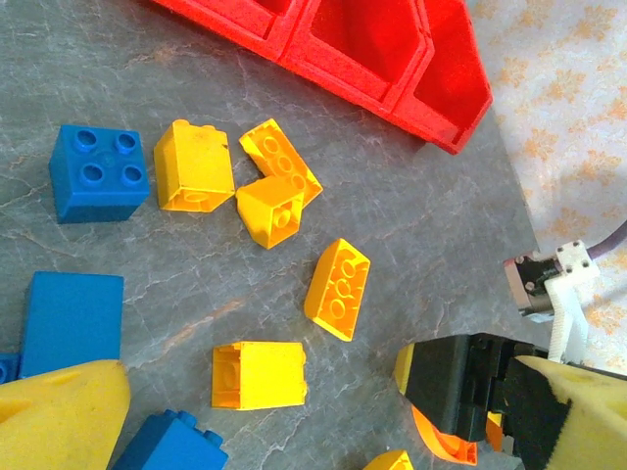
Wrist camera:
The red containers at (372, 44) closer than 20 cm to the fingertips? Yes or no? No.
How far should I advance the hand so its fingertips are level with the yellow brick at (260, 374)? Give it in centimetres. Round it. 7 cm.
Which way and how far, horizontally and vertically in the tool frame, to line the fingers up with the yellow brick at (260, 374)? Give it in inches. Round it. Left 1 in, then down 3 in.
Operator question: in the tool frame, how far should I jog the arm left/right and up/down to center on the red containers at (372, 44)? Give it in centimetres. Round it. Right 5 cm, then up 8 cm.
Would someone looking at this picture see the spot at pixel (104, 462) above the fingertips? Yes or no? No.
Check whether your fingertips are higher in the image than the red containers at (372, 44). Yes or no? No.
